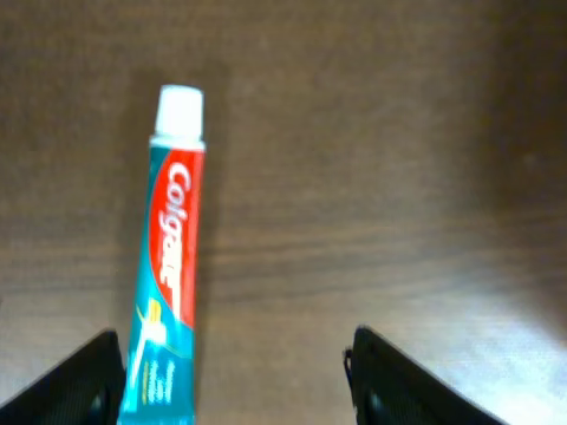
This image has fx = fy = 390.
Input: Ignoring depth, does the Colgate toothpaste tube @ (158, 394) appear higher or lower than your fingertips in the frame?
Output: Lower.
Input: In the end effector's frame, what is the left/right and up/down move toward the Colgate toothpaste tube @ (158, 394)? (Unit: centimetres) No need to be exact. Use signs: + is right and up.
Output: (-3, -6)
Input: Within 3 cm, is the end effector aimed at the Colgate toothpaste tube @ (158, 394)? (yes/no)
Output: No.
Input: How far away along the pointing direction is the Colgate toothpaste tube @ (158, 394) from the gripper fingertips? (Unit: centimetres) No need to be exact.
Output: 4
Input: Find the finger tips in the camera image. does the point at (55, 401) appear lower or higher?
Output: Lower.
